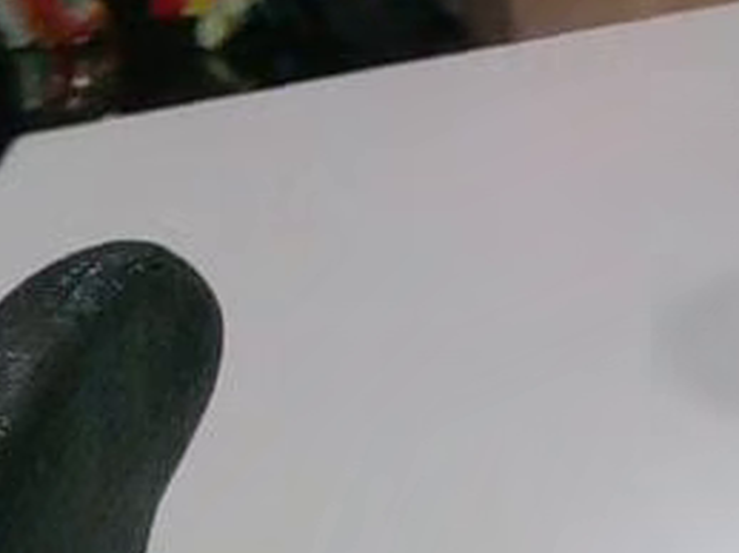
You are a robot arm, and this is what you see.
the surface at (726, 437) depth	33.5 cm.
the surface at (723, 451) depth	33.1 cm.
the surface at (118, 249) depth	9.7 cm.
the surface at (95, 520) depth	7.8 cm.
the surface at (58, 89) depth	136.7 cm.
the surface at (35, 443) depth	7.2 cm.
